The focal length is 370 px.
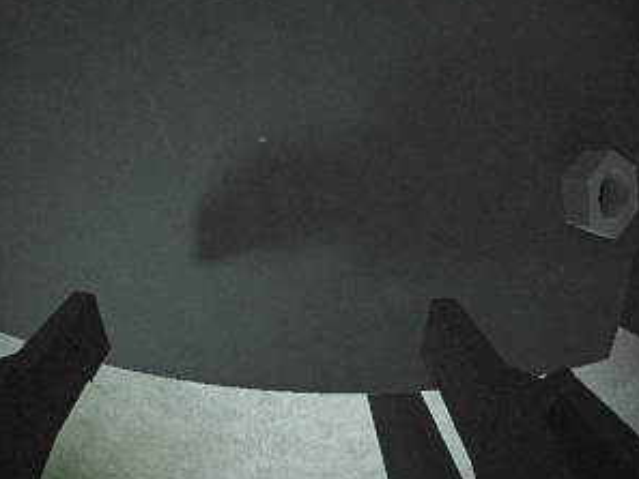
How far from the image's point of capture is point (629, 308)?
240mm

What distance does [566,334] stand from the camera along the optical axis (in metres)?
0.18

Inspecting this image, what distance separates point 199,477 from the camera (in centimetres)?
105.8

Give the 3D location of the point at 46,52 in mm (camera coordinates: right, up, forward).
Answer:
(-139, 88, 135)

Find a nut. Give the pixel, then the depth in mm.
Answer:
(614, 198), 153 mm

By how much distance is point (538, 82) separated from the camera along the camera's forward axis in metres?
0.15

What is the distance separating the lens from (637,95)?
5.91 inches

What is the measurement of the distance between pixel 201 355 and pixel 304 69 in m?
0.14

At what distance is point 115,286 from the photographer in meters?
0.16

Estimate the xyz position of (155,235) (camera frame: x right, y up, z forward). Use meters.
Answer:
(-0.073, 0.000, 0.156)

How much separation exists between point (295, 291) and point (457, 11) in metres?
0.15

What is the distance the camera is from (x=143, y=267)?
0.16 meters

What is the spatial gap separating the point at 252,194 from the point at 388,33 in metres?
0.09

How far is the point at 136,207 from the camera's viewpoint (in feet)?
0.50
